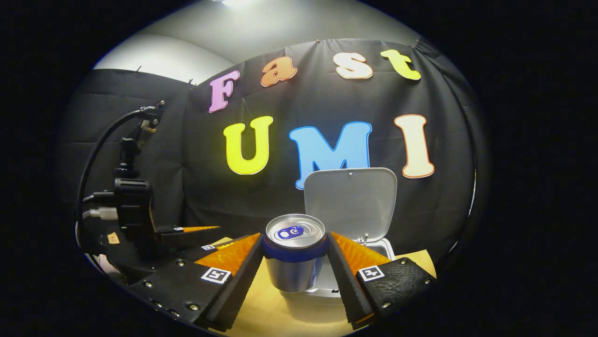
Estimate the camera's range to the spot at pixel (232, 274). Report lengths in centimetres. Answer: About 6.9 cm from the camera.
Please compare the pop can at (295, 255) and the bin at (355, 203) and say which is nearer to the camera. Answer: The pop can, by the look of it.
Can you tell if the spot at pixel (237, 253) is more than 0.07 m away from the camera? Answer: Yes
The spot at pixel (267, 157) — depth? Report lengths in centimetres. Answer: The spot at pixel (267, 157) sits about 64.6 cm away.
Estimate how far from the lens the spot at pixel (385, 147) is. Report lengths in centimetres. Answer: Maybe 51.1 cm.
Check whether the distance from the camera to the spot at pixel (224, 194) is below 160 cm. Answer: Yes
